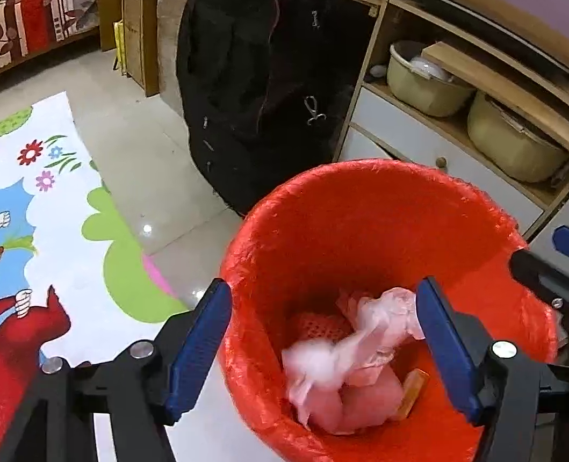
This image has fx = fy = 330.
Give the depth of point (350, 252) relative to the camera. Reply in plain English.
Estimated at 32.9 centimetres.

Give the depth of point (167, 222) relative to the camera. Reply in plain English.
Estimated at 100.7 centimetres.

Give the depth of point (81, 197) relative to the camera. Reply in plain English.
Estimated at 26.3 centimetres.

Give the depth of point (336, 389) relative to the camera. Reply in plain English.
Estimated at 31.1 centimetres.

